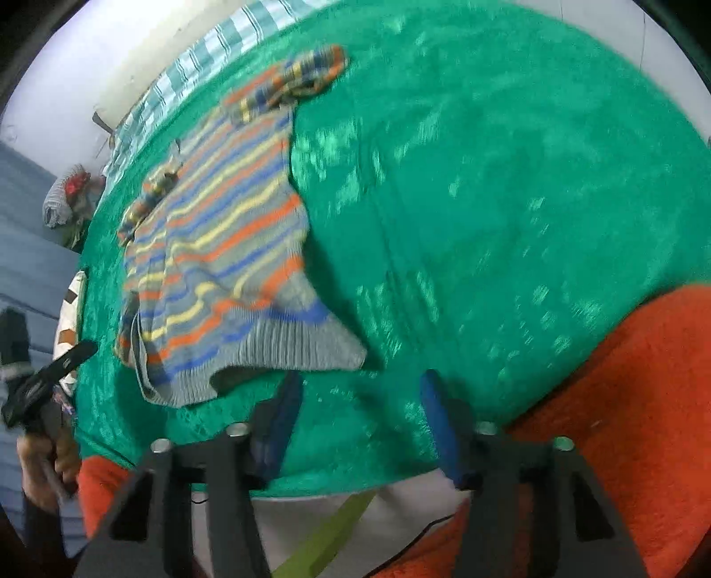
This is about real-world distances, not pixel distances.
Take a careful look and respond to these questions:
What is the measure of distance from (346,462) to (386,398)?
0.053 metres

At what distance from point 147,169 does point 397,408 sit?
78.7 cm

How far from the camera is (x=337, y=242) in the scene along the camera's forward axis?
17.6 cm

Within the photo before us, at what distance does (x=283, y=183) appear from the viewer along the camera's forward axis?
0.210 metres

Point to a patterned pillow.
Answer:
[71,311]

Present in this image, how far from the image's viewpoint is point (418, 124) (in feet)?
0.577

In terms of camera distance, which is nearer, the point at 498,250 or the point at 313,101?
the point at 498,250

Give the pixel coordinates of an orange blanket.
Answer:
(622, 400)

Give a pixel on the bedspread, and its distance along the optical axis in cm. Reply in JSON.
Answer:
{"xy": [489, 200], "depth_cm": 14.4}

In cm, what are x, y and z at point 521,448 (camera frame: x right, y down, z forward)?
(5.0, 4.4, 6.5)

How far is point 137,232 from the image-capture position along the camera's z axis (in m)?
0.361

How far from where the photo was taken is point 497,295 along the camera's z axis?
0.133 m

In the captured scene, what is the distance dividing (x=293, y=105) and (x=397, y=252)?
0.821 feet

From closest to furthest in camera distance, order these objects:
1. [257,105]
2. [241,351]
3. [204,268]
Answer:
1. [241,351]
2. [204,268]
3. [257,105]

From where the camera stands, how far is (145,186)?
1.392 ft

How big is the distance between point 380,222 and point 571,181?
13.4 cm

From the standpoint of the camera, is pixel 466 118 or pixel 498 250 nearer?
pixel 498 250

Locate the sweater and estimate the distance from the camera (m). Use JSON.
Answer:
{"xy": [213, 266], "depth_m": 0.220}

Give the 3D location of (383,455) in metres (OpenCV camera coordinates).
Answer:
(0.015, 0.089, 0.146)

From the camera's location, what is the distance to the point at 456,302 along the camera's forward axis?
142 millimetres

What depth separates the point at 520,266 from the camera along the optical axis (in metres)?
0.130
